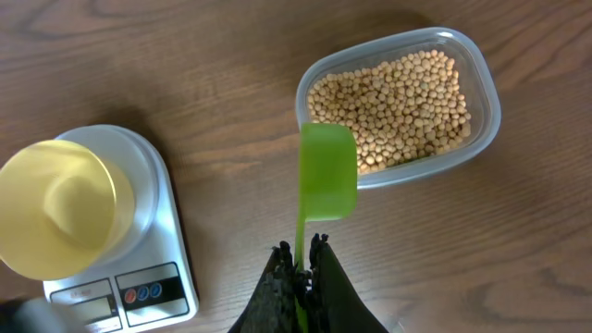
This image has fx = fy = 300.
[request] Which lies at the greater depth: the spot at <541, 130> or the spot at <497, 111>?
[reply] the spot at <541, 130>
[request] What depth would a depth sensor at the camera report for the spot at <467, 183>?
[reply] ~30.5 centimeters
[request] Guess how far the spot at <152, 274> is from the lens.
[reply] ~30.1 centimeters
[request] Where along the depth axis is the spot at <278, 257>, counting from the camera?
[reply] ~8.9 centimeters
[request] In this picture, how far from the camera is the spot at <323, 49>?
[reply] ~33.4 centimeters
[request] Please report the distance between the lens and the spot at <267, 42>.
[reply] ~34.1 centimeters
